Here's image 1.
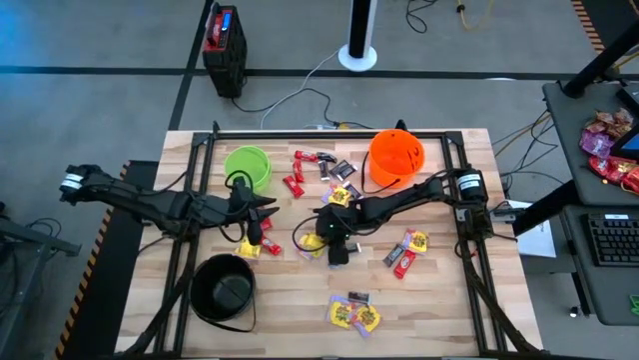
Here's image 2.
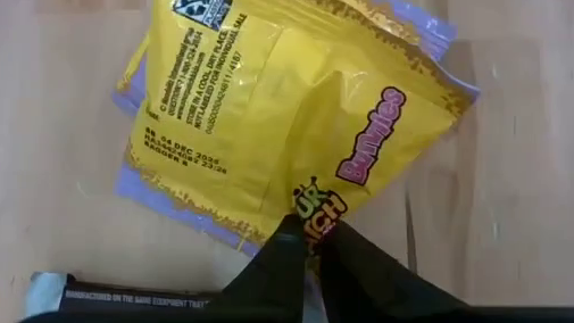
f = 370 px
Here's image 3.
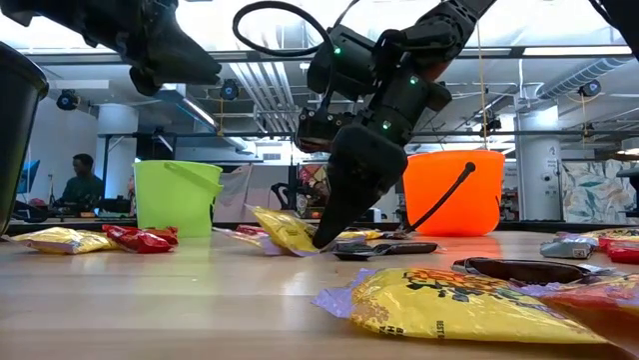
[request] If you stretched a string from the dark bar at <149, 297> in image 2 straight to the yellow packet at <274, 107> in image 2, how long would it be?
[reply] roughly 7 centimetres
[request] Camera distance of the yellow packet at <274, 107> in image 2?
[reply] roughly 10 centimetres
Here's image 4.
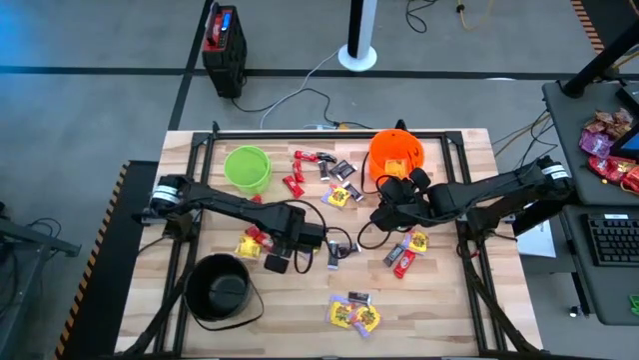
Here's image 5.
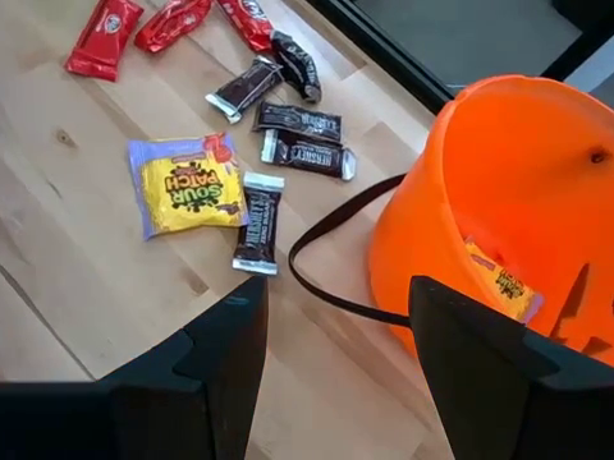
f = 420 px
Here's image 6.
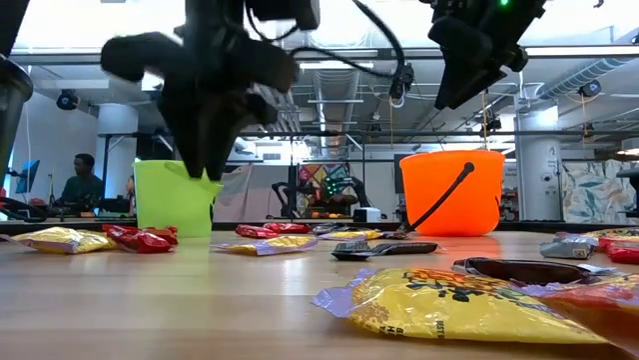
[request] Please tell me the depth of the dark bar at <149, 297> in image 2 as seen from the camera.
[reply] roughly 11 centimetres
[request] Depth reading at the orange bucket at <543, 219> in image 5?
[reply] roughly 31 centimetres
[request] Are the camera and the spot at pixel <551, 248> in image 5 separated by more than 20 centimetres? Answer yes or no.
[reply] yes
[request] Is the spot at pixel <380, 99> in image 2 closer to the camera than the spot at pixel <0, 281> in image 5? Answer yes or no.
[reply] yes
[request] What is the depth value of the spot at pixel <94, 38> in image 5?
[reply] roughly 33 centimetres
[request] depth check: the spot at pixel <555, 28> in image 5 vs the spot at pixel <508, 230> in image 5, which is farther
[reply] the spot at pixel <555, 28> in image 5
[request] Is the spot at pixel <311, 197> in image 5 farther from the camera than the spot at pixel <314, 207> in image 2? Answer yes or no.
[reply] yes
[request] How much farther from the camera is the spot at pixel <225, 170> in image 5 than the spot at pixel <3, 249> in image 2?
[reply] 20 centimetres
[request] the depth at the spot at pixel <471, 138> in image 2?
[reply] roughly 11 centimetres
